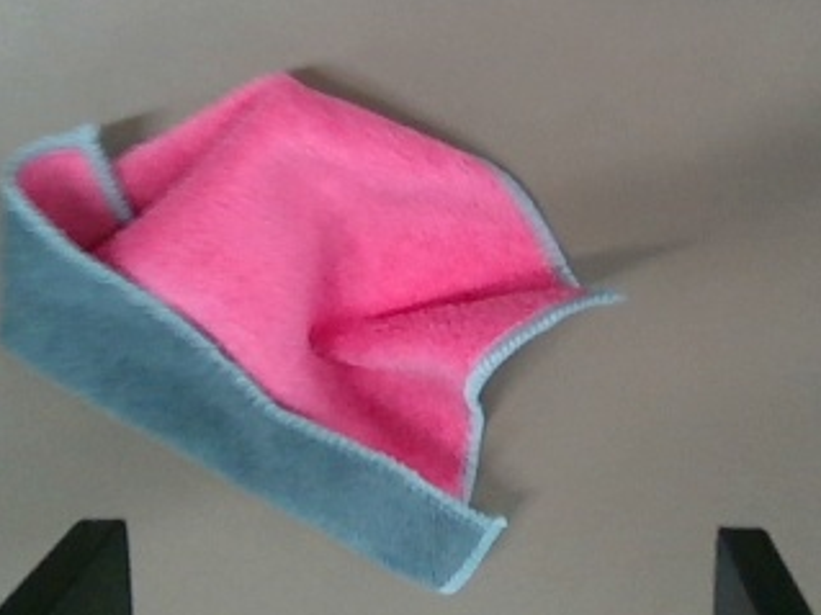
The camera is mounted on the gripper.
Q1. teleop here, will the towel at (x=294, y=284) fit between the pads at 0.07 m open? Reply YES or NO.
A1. NO.

